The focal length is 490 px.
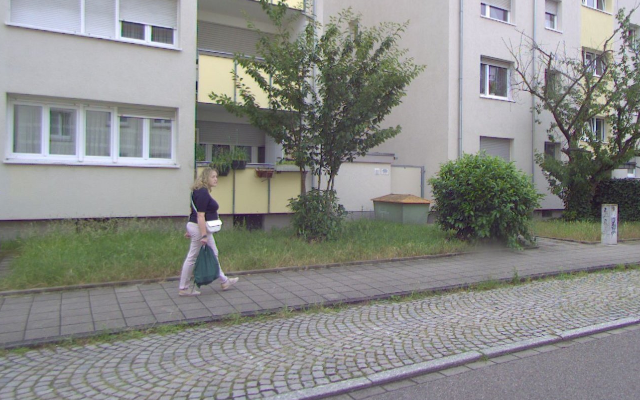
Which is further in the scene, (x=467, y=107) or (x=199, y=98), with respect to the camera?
(x=467, y=107)

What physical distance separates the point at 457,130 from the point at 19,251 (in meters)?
12.9

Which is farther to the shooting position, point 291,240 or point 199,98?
point 199,98

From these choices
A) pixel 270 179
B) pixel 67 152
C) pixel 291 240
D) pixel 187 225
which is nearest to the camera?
pixel 187 225

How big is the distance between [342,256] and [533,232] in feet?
22.9

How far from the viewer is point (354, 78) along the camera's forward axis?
1034cm

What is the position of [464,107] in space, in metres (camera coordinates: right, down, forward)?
(5.03, -3.07, 16.58)

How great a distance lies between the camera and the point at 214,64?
12.7 metres

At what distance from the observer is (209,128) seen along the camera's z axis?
1456 centimetres

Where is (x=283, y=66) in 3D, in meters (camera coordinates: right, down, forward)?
(-0.70, -2.48, 9.51)

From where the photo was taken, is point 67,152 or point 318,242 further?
point 67,152

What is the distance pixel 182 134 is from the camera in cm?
1240

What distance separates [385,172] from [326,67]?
7.28 metres

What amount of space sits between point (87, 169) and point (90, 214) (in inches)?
38.6

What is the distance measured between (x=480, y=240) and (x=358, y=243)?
3.26 meters

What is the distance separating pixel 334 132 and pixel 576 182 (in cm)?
981

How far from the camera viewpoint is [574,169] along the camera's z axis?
1469 cm

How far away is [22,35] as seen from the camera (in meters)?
10.8

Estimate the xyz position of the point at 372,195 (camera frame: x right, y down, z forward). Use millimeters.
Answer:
(1653, -155, 15298)

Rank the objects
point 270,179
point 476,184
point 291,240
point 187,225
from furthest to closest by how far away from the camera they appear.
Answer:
1. point 270,179
2. point 476,184
3. point 291,240
4. point 187,225

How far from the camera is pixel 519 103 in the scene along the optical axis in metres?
17.8

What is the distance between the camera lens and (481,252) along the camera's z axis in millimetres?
9978

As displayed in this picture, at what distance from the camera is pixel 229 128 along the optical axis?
48.6ft
